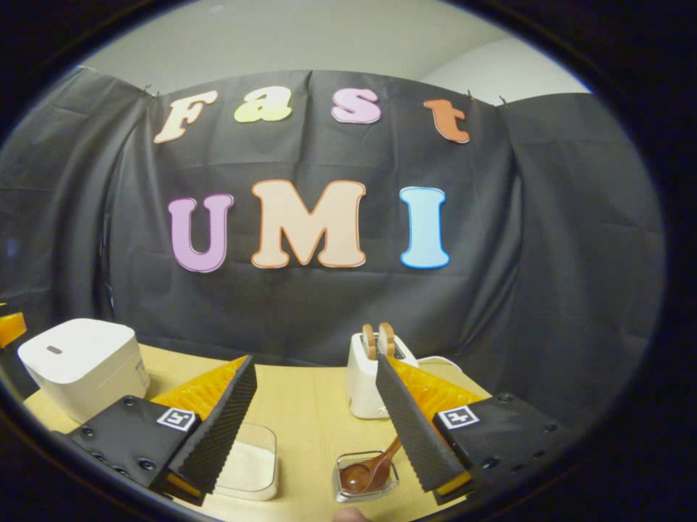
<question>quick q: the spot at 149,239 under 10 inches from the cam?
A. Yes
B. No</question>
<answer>B.</answer>
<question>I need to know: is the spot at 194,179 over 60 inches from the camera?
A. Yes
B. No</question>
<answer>B.</answer>
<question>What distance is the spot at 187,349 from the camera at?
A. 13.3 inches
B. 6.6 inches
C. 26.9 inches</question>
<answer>C.</answer>
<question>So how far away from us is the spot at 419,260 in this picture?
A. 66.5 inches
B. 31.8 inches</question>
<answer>B.</answer>
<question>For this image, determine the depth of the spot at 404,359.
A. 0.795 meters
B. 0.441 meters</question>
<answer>B.</answer>
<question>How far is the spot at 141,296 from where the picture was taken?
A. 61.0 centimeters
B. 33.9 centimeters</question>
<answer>A.</answer>
